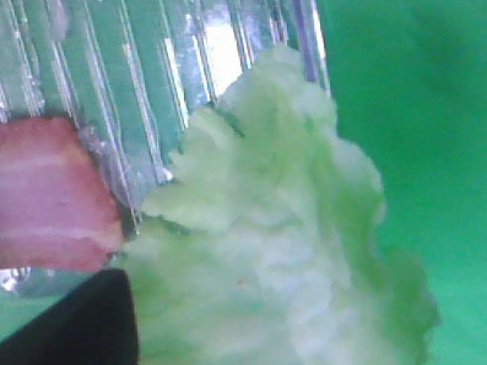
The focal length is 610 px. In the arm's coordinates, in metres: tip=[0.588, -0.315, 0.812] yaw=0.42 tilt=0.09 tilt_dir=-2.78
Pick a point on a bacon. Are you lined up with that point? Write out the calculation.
Bacon: at (27, 197)
Going straight down, the gripper lands at: (339, 289)
Gap right in the image ≈ -0.098 m
Gap up in the image ≈ -0.010 m (measured in the arm's xy plane; from this camera angle, the point appears above the landing spot)
Image right, in the arm's axes = (cos(yaw), sin(yaw)) = (cos(0.42), sin(0.42)) = (0.913, 0.408)
Image up, in the arm's axes = (-sin(yaw), cos(yaw)) = (-0.408, 0.913)
Move = gap right * image right + gap up * image up = -0.098 * (0.913, 0.408) + (-0.010) * (-0.408, 0.913) = (-0.085, -0.049) m
Target = tip + move = (0.588, -0.315) + (-0.085, -0.049) = (0.503, -0.364) m
Length of the move = sqrt((-0.085)^2 + (-0.049)^2) = 0.098 m
Lined up (within 0.02 m)? 0.098 >= 0.02, so no
